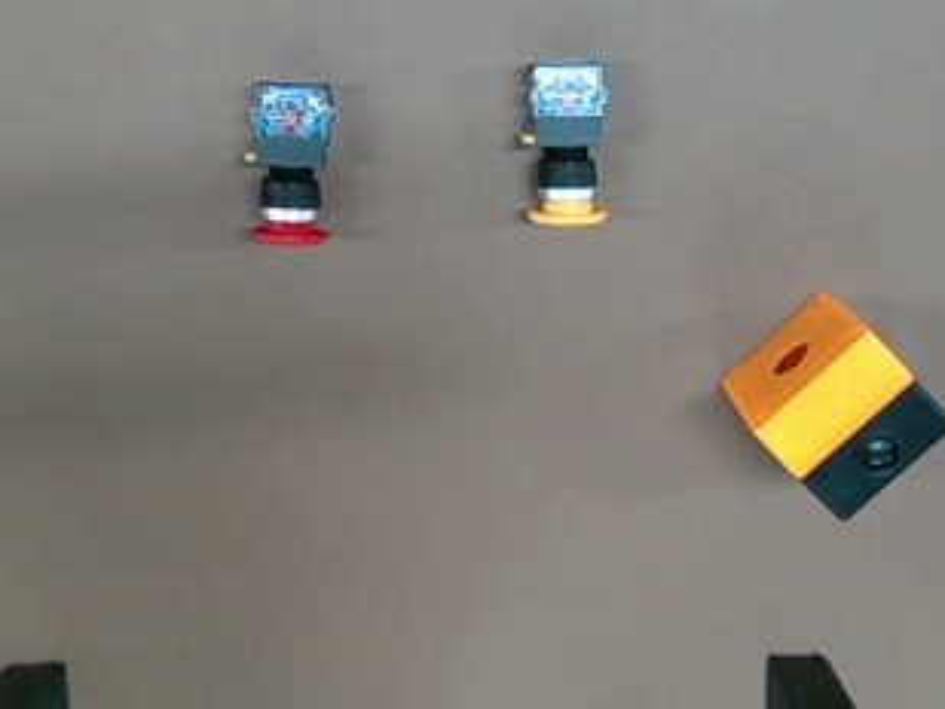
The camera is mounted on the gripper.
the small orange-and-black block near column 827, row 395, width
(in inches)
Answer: 3.4 in
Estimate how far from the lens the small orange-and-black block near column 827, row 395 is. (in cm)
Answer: 54.2 cm
